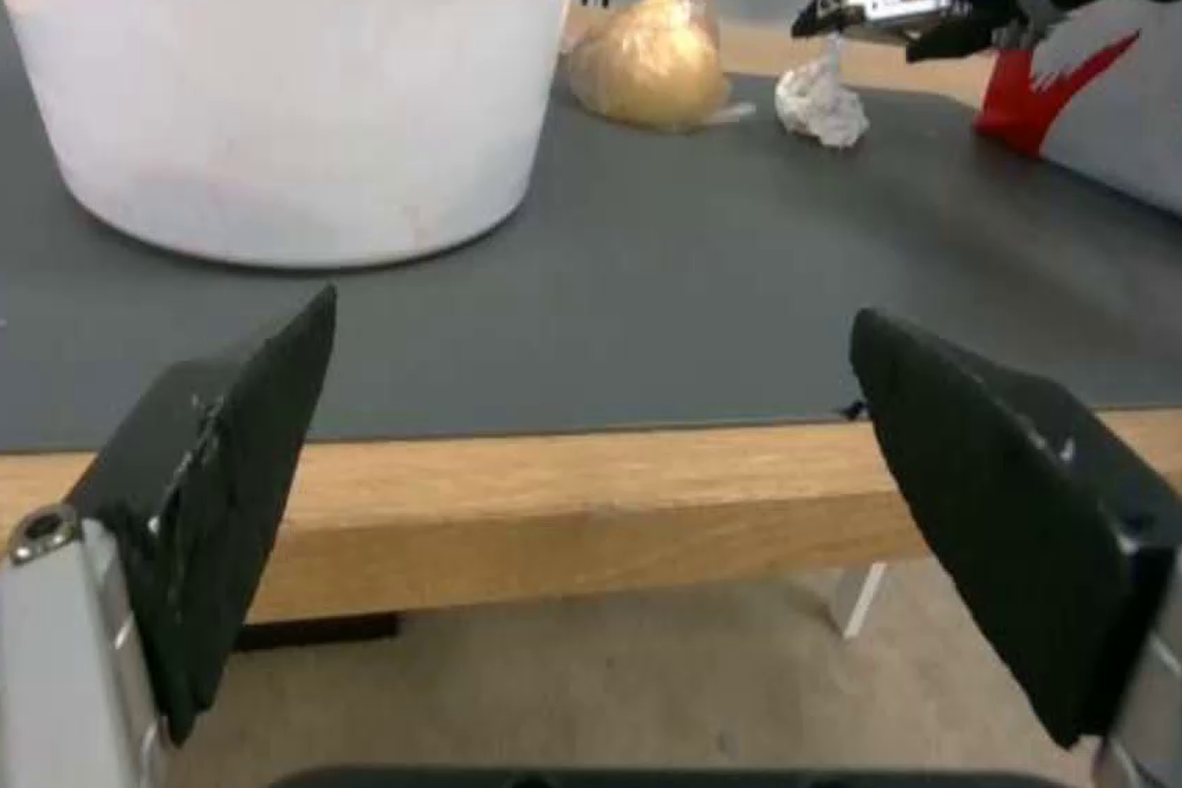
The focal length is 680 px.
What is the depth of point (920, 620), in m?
1.321
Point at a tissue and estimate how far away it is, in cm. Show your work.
Position in the image: (821, 101)
Edge pixels: (776, 112), (850, 88)
Size in the image = √((850 - 776)² + (112 - 88)²) = 78 px
Real size ≈ 4.8 cm
Distance = focal length × real size / size in the image = 680 × 4.8 / 78 = 41.8 cm
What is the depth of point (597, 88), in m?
0.407
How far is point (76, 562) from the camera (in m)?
0.068
